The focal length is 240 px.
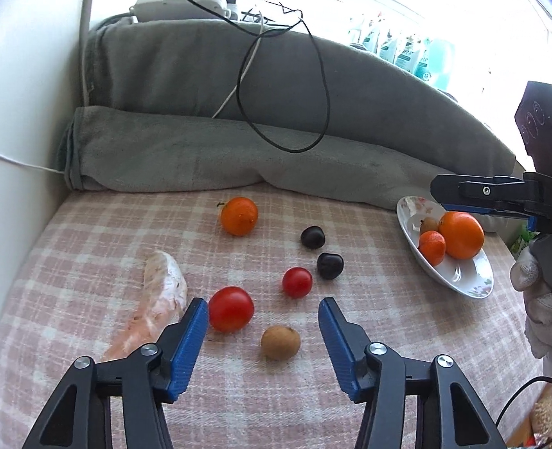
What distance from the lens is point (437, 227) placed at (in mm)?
275

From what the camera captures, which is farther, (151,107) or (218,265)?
(151,107)

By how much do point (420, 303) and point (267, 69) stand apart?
0.311 meters

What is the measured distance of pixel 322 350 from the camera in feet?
0.523

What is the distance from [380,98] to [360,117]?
4.3 centimetres

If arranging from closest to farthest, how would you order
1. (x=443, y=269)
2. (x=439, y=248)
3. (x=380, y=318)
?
(x=380, y=318) < (x=439, y=248) < (x=443, y=269)

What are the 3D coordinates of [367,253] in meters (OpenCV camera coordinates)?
(0.100, 0.031, 0.250)

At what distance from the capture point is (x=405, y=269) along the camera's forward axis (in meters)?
0.246

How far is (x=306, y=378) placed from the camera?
14.0cm

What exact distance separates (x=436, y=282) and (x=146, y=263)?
31.4 cm

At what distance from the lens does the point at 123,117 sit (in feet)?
0.755

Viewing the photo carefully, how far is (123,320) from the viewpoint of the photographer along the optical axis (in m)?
0.140

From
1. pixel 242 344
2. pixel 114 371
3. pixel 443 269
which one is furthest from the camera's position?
pixel 443 269

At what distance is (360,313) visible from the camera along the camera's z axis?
191mm

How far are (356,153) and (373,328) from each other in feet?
0.696

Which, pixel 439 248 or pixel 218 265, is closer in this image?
pixel 218 265

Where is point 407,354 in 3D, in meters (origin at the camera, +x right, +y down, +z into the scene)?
(0.116, 0.110, 0.165)

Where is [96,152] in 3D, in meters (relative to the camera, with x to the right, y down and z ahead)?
(-0.202, -0.086, 0.209)

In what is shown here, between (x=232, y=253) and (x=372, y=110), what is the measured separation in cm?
26.0

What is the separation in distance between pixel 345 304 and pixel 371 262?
68 mm

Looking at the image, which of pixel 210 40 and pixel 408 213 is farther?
pixel 408 213

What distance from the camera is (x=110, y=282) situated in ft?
0.519

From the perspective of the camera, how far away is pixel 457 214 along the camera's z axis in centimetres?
25.4
